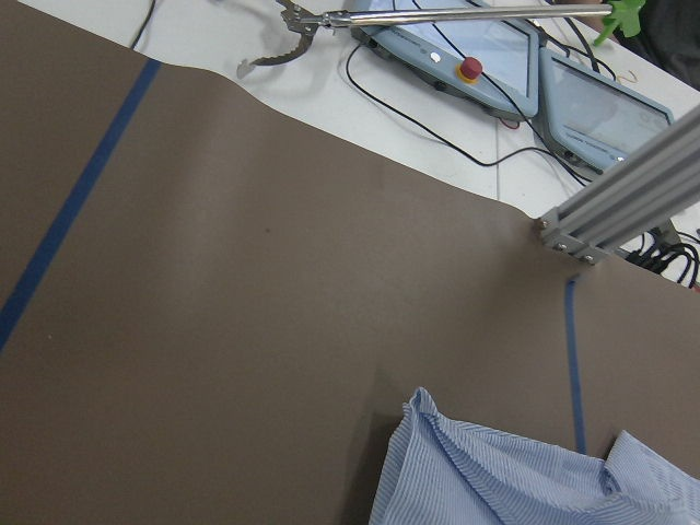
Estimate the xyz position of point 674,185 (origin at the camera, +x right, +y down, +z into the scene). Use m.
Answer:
(0.251, -0.062, 0.393)

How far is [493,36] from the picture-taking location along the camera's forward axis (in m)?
0.78

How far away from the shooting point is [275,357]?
1.054ft

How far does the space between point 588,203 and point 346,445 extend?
0.29 metres

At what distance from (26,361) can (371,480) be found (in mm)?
204

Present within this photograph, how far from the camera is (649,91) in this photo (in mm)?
998

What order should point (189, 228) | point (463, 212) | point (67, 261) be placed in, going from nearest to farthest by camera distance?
point (67, 261)
point (189, 228)
point (463, 212)

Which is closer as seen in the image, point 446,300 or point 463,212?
point 446,300

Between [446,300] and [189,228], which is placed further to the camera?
[446,300]

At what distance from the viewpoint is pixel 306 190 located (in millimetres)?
394

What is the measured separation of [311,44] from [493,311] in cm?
37.8

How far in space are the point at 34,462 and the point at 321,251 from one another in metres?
0.21

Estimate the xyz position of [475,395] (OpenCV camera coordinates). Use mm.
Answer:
(91, 95, 371)

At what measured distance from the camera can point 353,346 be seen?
34.8 cm

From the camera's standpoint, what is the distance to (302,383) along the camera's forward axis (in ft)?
1.05

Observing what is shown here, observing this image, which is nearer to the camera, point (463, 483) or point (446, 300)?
point (463, 483)

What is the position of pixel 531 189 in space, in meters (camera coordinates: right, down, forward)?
(0.246, -0.103, 0.695)

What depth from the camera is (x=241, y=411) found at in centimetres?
29.7

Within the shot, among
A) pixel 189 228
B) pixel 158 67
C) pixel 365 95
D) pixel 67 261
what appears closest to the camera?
pixel 67 261

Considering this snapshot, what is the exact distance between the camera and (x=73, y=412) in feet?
0.86

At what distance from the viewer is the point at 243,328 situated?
0.32m

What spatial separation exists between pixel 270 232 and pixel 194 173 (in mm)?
68

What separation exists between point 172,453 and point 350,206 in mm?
220
